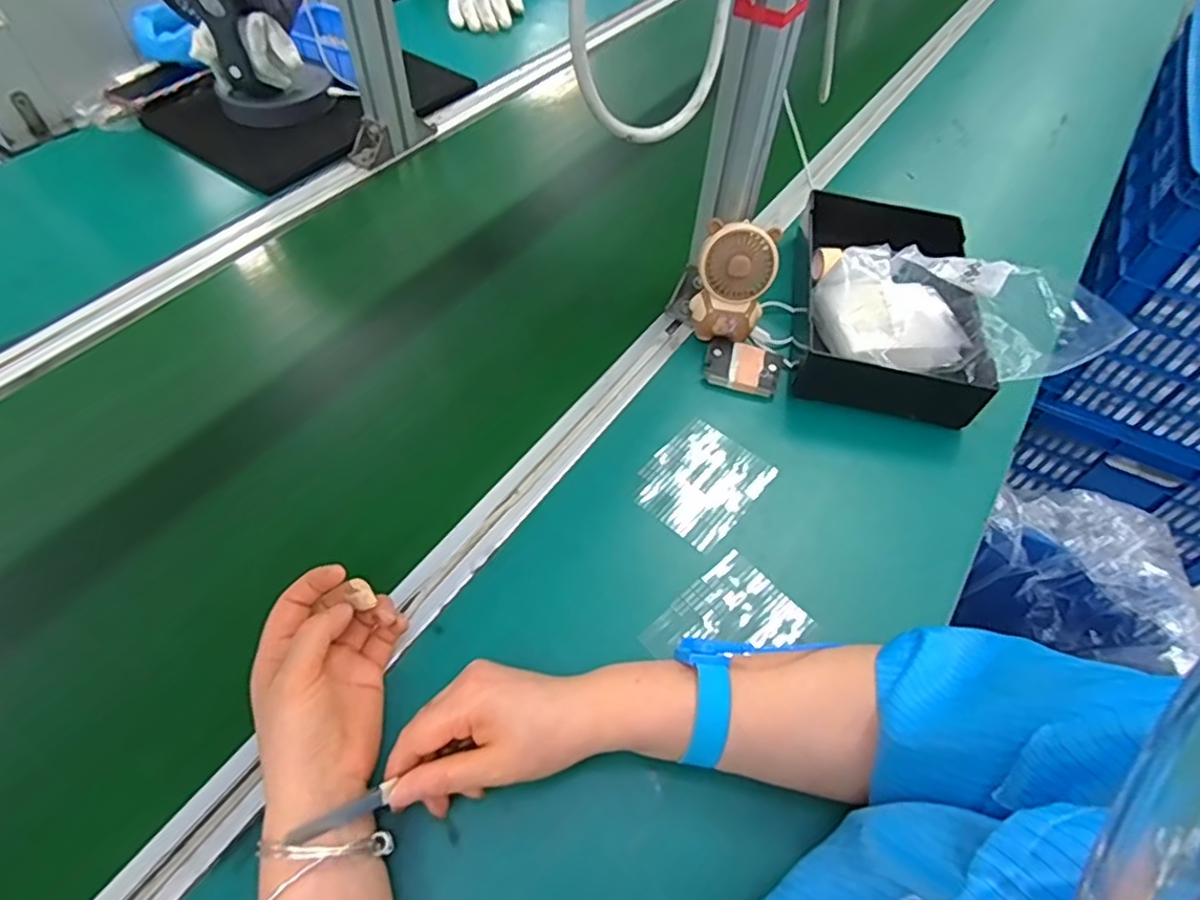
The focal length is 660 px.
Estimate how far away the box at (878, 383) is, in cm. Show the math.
Opposite edges: (895, 204), (895, 417)
Actual size ~ 20.3 cm
Size in the image = 417 - 204 = 213 px
Distance from the camera = focal length * actual size / size in the image = 660 * 20.3 / 213 = 62.9 cm
